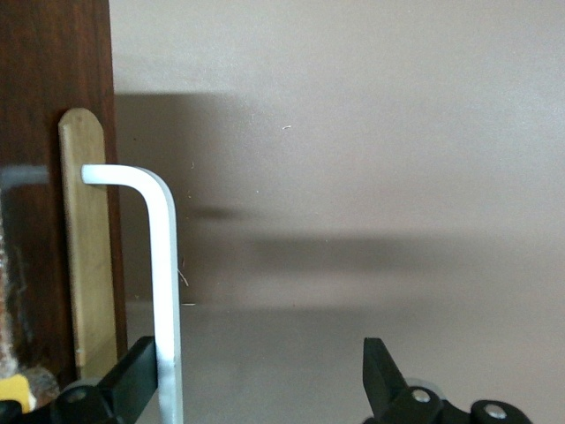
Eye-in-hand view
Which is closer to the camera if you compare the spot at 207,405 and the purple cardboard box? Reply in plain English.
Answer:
I'd need a view that shows the purple cardboard box, and this one doesn't.
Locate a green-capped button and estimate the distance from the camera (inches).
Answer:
No green-capped button in view, so I can't say.
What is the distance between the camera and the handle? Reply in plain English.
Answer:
The z-distance from the camera to the handle is 5.2 inches.
